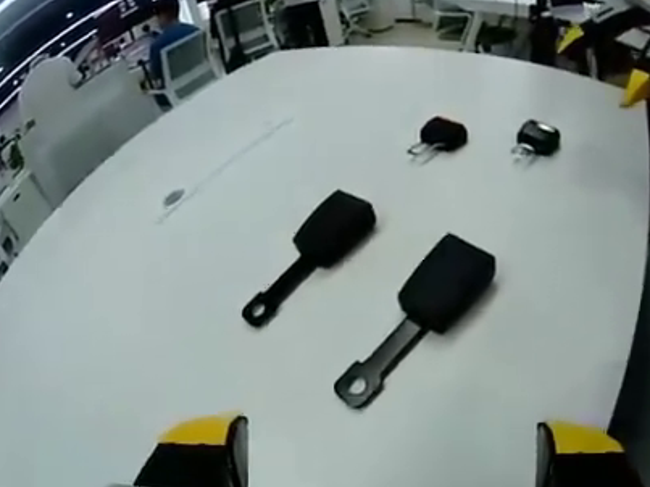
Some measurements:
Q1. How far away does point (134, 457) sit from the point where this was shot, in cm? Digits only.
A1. 22.6

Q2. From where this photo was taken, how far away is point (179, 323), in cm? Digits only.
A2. 31.2

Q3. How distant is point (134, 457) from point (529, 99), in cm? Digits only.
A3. 69.2

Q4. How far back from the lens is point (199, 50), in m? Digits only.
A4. 2.028

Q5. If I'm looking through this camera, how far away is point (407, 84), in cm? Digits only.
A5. 54.9

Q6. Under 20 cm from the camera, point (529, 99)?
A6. No

